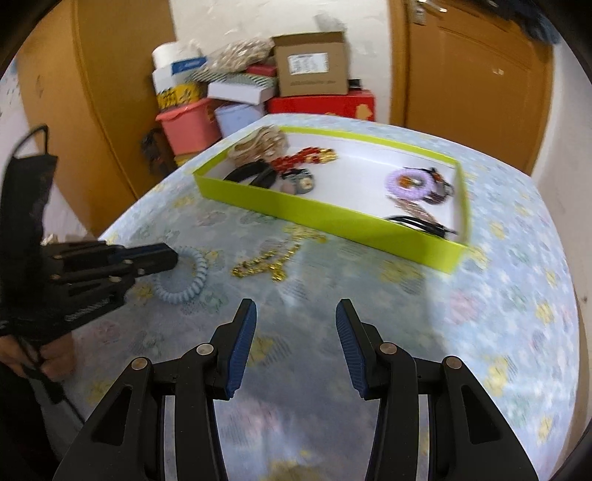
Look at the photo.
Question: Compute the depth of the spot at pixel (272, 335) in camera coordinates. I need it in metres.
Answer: Relative to the camera, the spot at pixel (272, 335) sits at a depth of 0.138 metres.

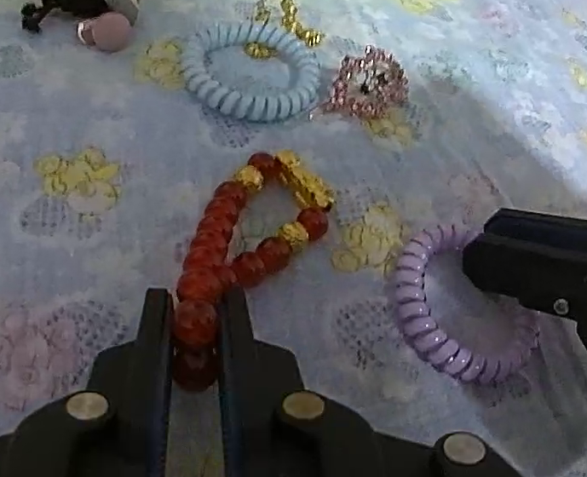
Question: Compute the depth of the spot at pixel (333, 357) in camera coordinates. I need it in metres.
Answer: Relative to the camera, the spot at pixel (333, 357) sits at a depth of 0.141 metres.

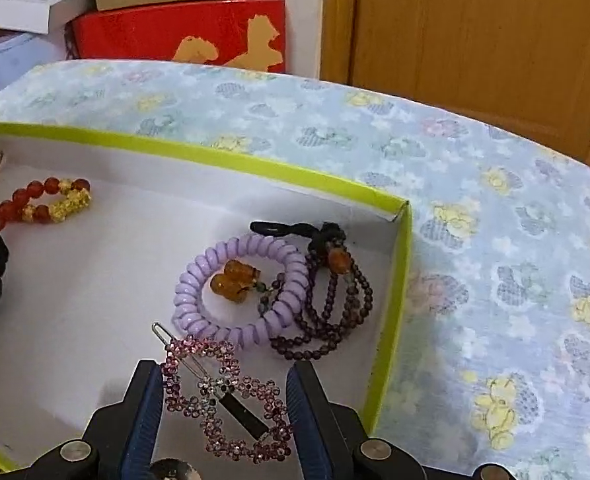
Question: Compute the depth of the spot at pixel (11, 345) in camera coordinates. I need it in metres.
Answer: Relative to the camera, the spot at pixel (11, 345) sits at a depth of 0.135 metres.

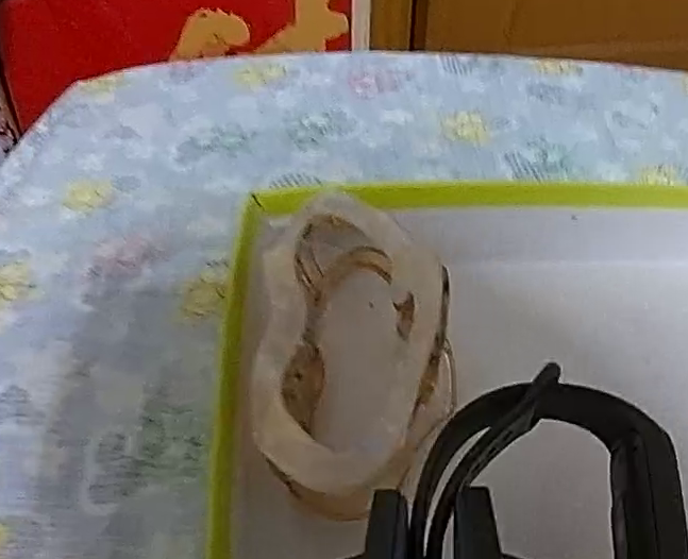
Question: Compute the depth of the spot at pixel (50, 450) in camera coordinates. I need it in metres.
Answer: Relative to the camera, the spot at pixel (50, 450) sits at a depth of 0.175 metres.

